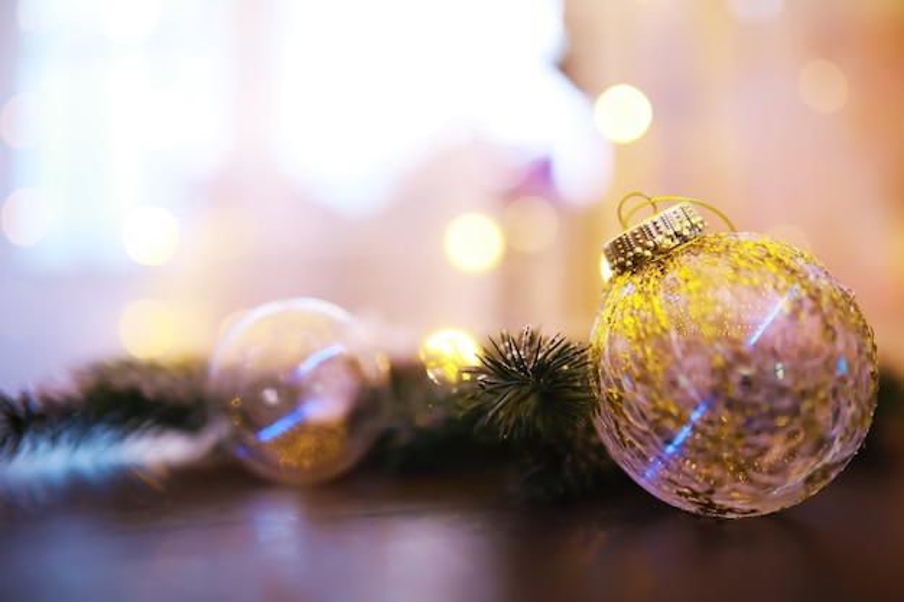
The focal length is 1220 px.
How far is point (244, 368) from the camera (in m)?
0.391
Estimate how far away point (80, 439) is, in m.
0.440
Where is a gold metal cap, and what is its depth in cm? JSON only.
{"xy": [653, 237], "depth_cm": 32.0}
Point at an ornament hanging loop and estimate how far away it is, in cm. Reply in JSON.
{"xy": [656, 210], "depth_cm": 36.3}
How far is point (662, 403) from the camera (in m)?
0.303
